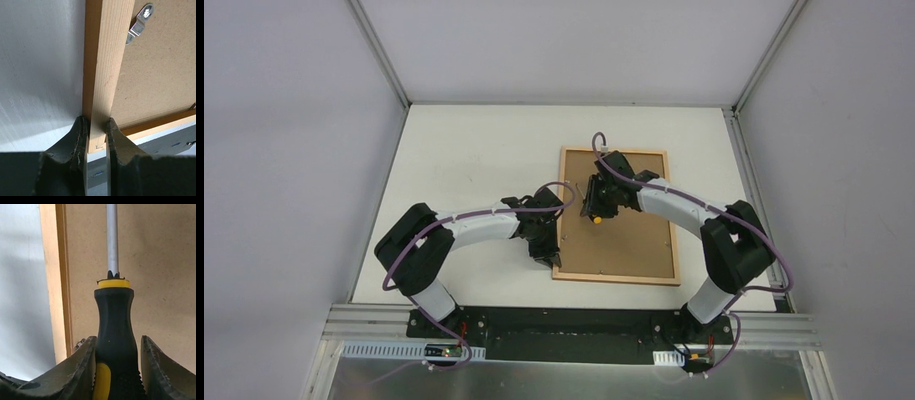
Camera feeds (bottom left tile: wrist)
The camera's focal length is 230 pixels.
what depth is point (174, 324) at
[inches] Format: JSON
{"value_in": 7.0}
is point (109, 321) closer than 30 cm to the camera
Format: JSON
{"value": true}
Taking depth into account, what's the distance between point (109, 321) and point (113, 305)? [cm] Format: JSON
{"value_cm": 0.9}
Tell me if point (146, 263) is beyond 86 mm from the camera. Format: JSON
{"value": true}
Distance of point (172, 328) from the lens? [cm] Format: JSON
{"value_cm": 18.0}
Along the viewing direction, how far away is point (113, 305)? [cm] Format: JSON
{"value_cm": 12.3}
